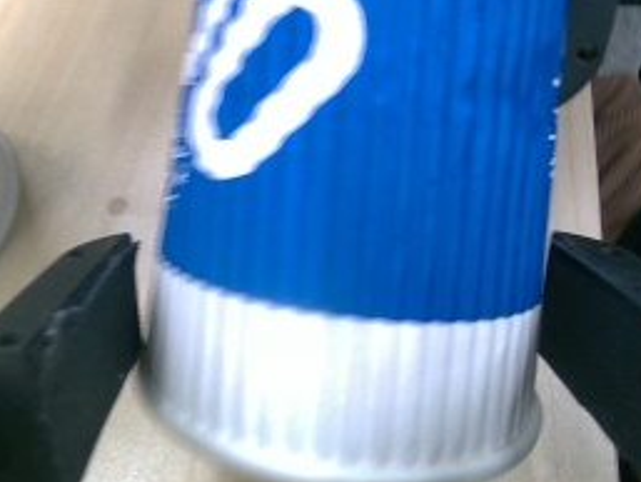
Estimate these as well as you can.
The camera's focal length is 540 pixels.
In camera coordinates, point column 83, row 295 has a depth of 8 cm.
Looking at point column 290, row 423 and point column 564, row 216, the one further back is point column 564, row 216.
The range from the camera to point column 604, row 208 is 25 cm.
The distance from the camera to point column 293, row 338 is 8 cm.
From the look of it, point column 185, row 280 is 8 cm from the camera.
Point column 362, row 385 sits 8 cm from the camera.
Straight-line distance, point column 362, row 385 to point column 564, row 216: 13 cm.
